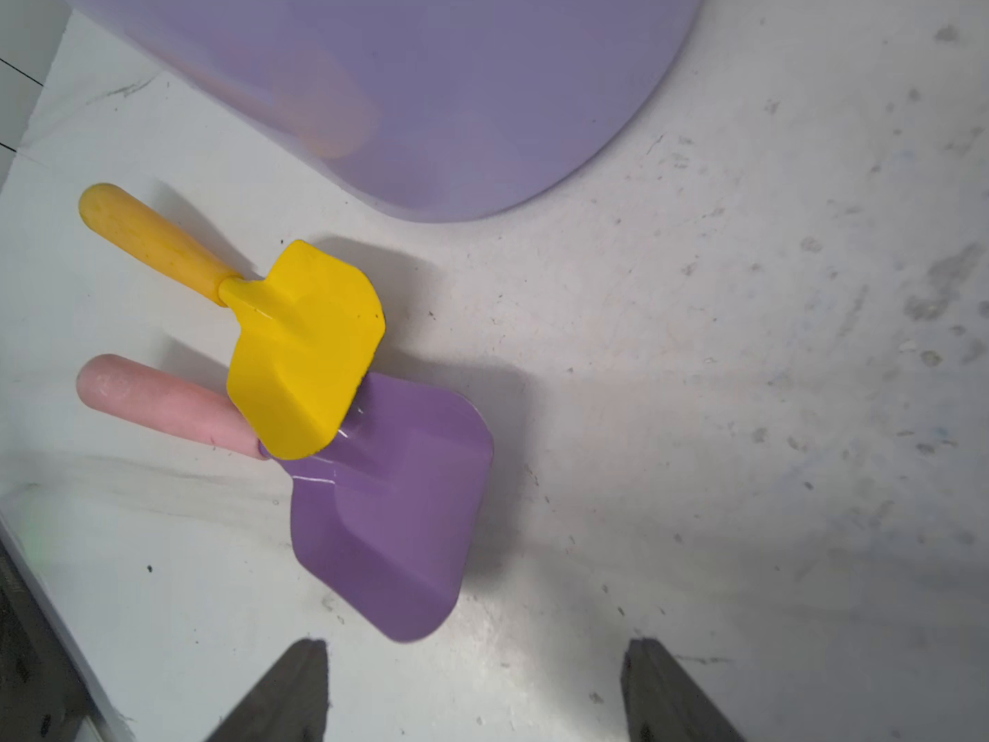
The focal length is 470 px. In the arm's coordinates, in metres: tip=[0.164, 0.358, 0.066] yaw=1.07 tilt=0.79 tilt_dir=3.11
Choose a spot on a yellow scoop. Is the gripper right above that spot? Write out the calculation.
Yellow scoop: pixel (308, 314)
Spot straight below the gripper: (547, 616)
Gap right in the picture ≈ -0.097 m
Gap up in the picture ≈ 0.102 m
Picture right, in the arm's axes = (cos(yaw), sin(yaw)) = (cos(1.07), sin(1.07)) = (0.480, 0.877)
Picture up, in the arm's axes = (-sin(yaw), cos(yaw)) = (-0.877, 0.480)
Move = gap right × picture right + gap up × picture up = -0.097 × (0.480, 0.877) + 0.102 × (-0.877, 0.480) = (-0.136, -0.036) m
Goal = tip + move = (0.164, 0.358) + (-0.136, -0.036) = (0.028, 0.322) m
Distance to move = √((-0.136)² + (-0.036)²) = 0.141 m
Lined up (within 0.02 m)? 0.141 ≥ 0.02, so no
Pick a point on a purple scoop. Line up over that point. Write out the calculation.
Purple scoop: pixel (386, 492)
Spot straight below the gripper: (547, 616)
Gap right in the picture ≈ -0.055 m
Gap up in the picture ≈ 0.034 m
Picture right, in the arm's axes = (cos(yaw), sin(yaw)) = (cos(1.07), sin(1.07)) = (0.480, 0.877)
Picture up, in the arm's axes = (-sin(yaw), cos(yaw)) = (-0.877, 0.480)
Move = gap right × picture right + gap up × picture up = -0.055 × (0.480, 0.877) + 0.034 × (-0.877, 0.480) = (-0.056, -0.032) m
Goal = tip + move = (0.164, 0.358) + (-0.056, -0.032) = (0.108, 0.326) m
Distance to move = √((-0.056)² + (-0.032)²) = 0.064 m
Lined up already (within 0.02 m)? 0.064 ≥ 0.02, so no
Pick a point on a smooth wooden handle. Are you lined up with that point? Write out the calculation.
Smooth wooden handle: pixel (114, 213)
Spot straight below the gripper: (547, 616)
Gap right in the picture ≈ -0.202 m
Gap up in the picture ≈ 0.159 m
Picture right, in the arm's axes = (cos(yaw), sin(yaw)) = (cos(1.07), sin(1.07)) = (0.480, 0.877)
Picture up, in the arm's axes = (-sin(yaw), cos(yaw)) = (-0.877, 0.480)
Move = gap right × picture right + gap up × picture up = -0.202 × (0.480, 0.877) + 0.159 × (-0.877, 0.480) = (-0.236, -0.101) m
Goal = tip + move = (0.164, 0.358) + (-0.236, -0.101) = (-0.072, 0.257) m
Distance to move = √((-0.236)² + (-0.101)²) = 0.257 m
Lined up (within 0.02 m)? 0.257 ≥ 0.02, so no
